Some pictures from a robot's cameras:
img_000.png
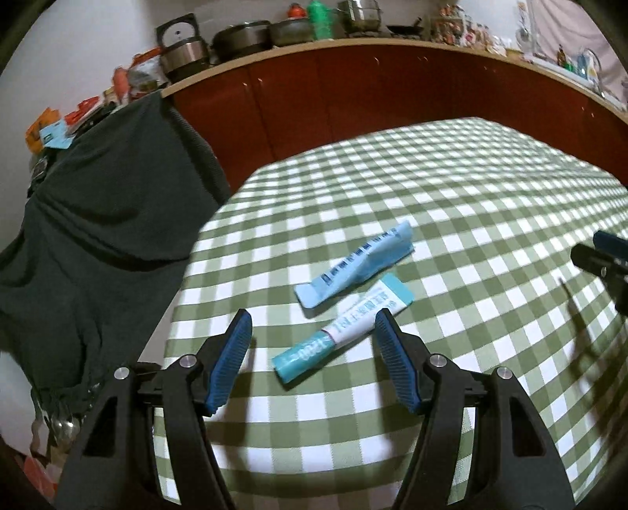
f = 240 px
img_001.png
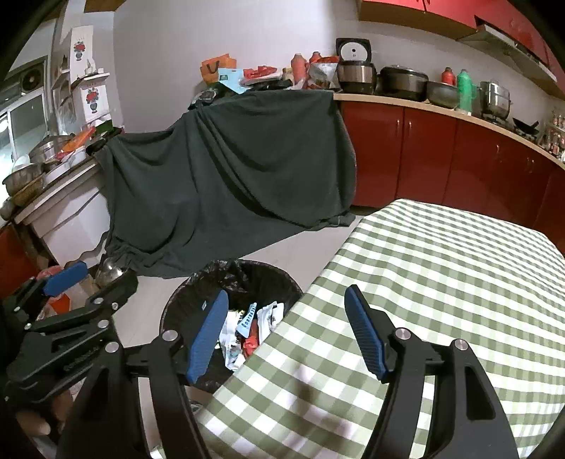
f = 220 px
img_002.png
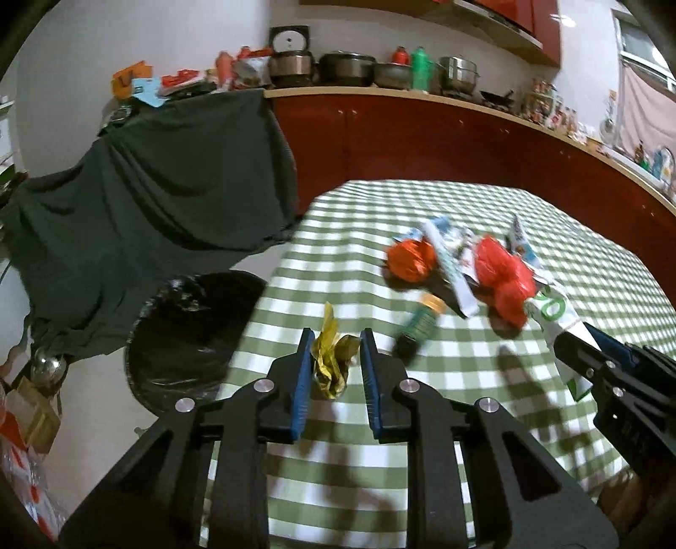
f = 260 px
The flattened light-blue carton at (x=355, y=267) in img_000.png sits 5 inches from the camera.
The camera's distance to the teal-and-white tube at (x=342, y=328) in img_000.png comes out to 5 inches.
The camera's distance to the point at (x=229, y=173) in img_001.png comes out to 51 inches.
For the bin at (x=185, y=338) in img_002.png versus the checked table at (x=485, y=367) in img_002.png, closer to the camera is the checked table.
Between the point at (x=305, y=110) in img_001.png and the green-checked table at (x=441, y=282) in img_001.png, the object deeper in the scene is the point at (x=305, y=110) in img_001.png.
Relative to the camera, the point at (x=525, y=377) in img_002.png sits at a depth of 6 inches.
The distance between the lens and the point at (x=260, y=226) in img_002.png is 51 inches.
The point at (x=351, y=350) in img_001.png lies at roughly 6 inches from the camera.
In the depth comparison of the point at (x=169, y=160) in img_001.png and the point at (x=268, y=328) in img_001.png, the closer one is the point at (x=268, y=328) in img_001.png.
